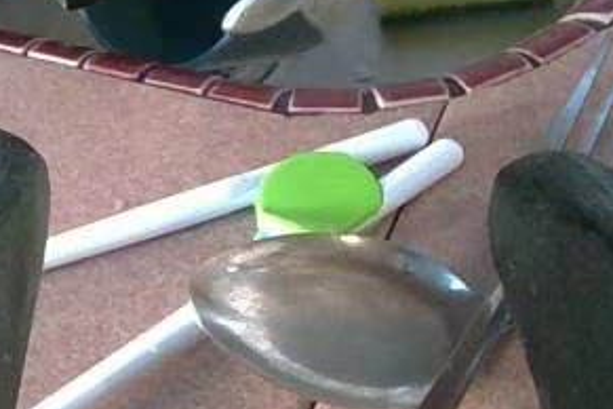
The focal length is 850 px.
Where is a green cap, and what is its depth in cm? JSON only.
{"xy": [319, 192], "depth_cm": 17.7}
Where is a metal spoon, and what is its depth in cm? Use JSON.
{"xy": [333, 317], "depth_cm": 15.4}
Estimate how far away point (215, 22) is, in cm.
27.1
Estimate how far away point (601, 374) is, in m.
0.076
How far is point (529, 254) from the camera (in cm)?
9.2
